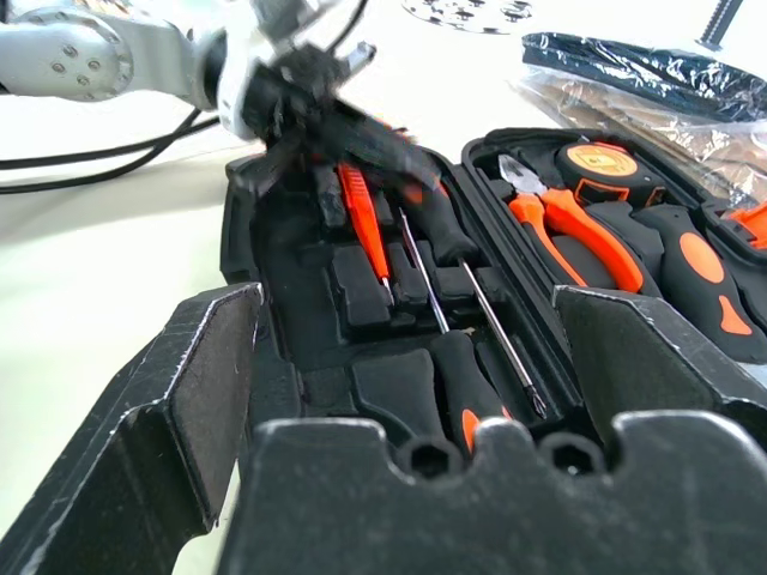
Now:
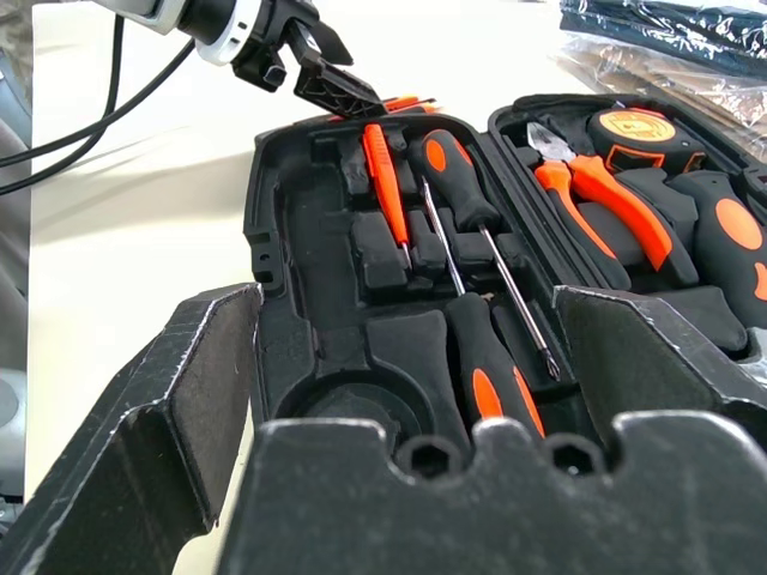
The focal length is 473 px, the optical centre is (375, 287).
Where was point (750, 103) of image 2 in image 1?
[701, 140]
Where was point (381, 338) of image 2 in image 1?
[368, 379]
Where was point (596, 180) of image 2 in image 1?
[568, 213]
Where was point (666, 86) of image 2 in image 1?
[624, 121]
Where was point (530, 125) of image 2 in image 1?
[501, 157]
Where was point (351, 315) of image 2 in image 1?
[334, 354]
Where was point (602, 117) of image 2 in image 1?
[569, 151]
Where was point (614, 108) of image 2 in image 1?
[579, 142]
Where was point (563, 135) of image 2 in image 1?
[534, 168]
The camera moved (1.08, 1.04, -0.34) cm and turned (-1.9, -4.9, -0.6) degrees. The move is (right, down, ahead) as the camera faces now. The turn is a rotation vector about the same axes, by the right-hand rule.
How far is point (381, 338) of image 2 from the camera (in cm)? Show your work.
In image 1: (368, 379)
Lens distortion: small
Corrected for the turn = (368, 379) rotated by (1.9, 4.9, 0.6) degrees = (408, 363)
Parallax in x = 408 - 381 = 27 px
Pixels from centre = 408 - 375 = 33 px
Depth = (focal length · move right - pixels from centre · move ahead) / parallax = (473 · 1.08 - 33 · (-0.34)) / 27 = (510.84 - (-11.22)) / 27 = 522.06 / 27 = 19.3 cm
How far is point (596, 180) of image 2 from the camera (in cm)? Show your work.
In image 1: (568, 213)
Lens distortion: small
Corrected for the turn = (568, 213) rotated by (1.9, 4.9, 0.6) degrees = (619, 196)
Parallax in x = 619 - 596 = 23 px
Pixels from centre = 619 - 375 = 244 px
Depth = (focal length · move right - pixels from centre · move ahead) / parallax = (473 · 1.08 - 244 · (-0.34)) / 23 = (510.84 - (-82.96)) / 23 = 593.8 / 23 = 25.8 cm
